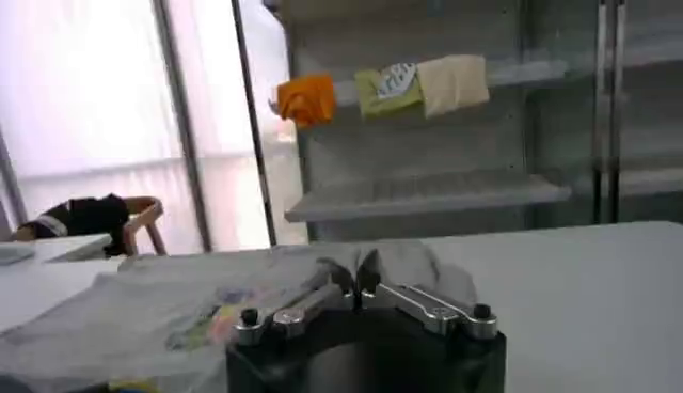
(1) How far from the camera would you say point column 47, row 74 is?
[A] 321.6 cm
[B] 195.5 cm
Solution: B
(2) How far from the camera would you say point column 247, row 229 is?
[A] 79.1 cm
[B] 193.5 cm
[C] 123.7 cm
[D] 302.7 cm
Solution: B
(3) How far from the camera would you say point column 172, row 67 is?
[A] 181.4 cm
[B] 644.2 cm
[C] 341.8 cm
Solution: A
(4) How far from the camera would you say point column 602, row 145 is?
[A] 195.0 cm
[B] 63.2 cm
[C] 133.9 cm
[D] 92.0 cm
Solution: D
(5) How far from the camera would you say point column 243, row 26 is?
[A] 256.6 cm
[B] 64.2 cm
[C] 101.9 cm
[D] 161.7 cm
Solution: C
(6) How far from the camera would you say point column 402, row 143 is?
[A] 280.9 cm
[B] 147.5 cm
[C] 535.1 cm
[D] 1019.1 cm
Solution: B
